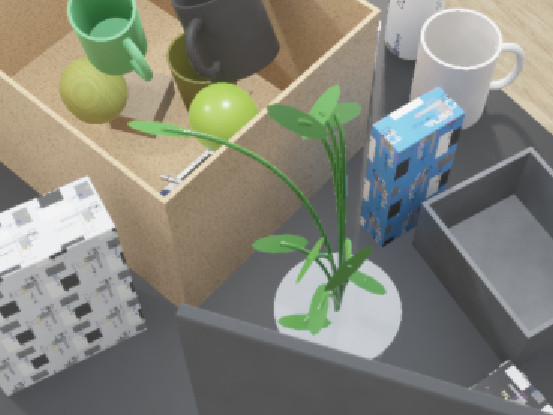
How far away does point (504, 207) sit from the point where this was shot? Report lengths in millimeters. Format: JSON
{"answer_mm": 1041}
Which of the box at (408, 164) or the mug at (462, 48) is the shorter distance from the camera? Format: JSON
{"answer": "box"}
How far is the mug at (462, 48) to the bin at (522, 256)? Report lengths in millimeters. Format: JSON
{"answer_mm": 269}
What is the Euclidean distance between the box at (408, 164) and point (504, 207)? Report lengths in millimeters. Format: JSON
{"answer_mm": 198}
